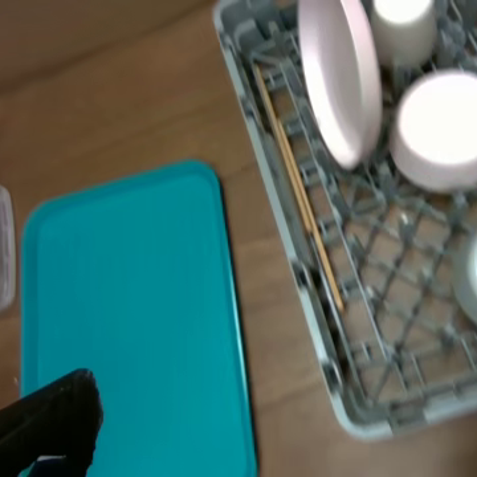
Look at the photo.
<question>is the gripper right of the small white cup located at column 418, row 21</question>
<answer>nope</answer>
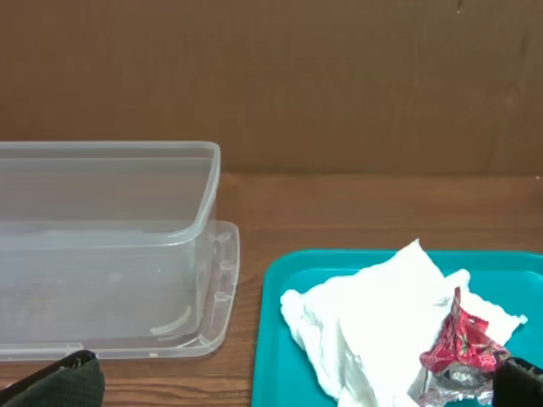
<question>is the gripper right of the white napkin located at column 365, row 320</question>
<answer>nope</answer>
